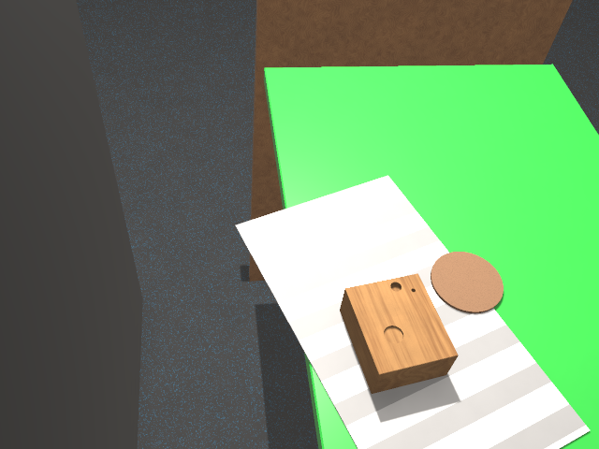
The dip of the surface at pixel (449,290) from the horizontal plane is 0 deg.
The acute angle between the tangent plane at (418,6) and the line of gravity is 0 deg.
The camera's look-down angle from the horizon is 50 deg.
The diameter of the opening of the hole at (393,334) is 2.2 cm.
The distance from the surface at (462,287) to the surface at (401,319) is 13.4 cm.
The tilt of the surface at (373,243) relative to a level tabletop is 0 deg.
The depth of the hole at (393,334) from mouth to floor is 0.3 cm.
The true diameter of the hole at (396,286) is 1.3 cm.
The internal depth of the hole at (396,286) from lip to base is 0.7 cm.
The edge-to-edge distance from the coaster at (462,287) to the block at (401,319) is 3.5 cm.
